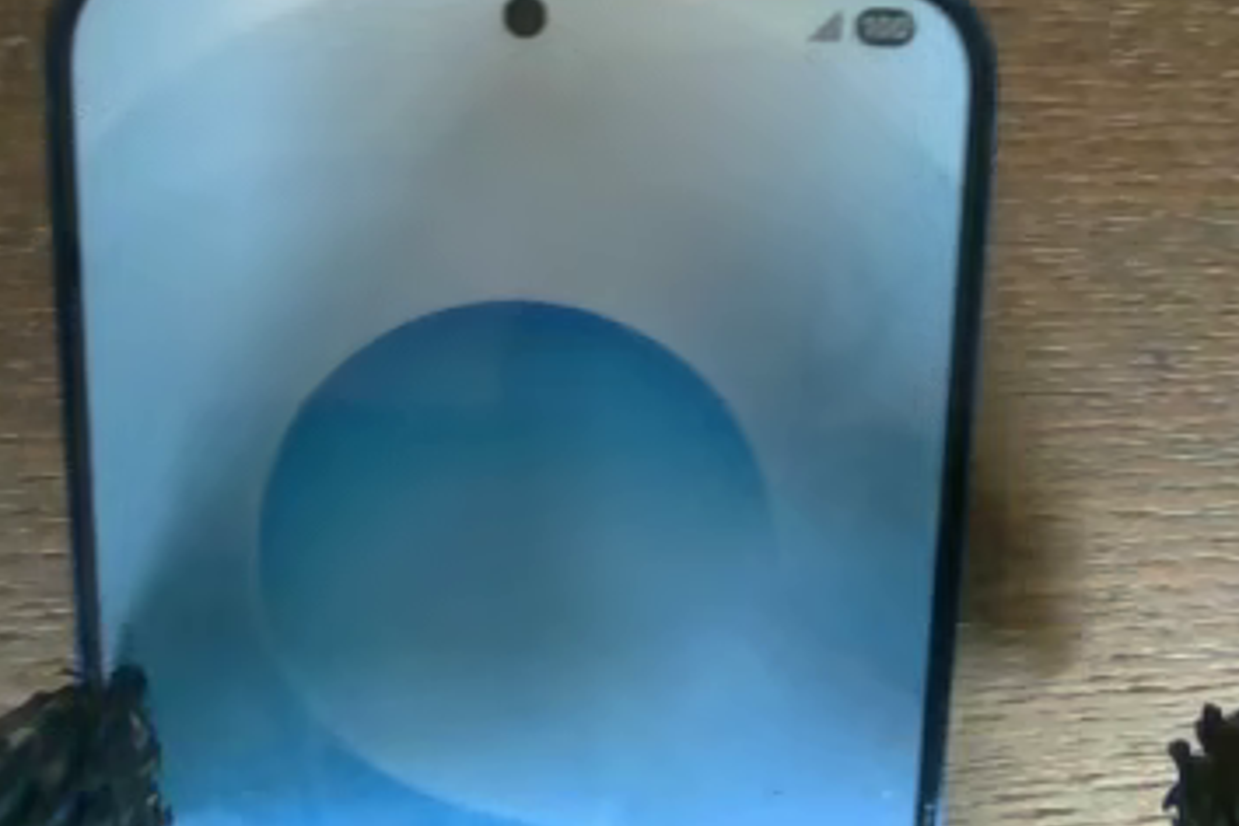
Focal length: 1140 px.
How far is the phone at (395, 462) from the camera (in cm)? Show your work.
Real size ≈ 7.8 cm
Edge pixels: (71, 462), (964, 462)
Size in the image = 964 − 71 = 893 px
Depth = focal length × real size ÷ size in the image = 1140 × 7.8 ÷ 893 = 10.0 cm
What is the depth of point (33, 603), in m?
0.10
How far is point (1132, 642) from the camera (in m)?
0.11
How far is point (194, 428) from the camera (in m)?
0.10
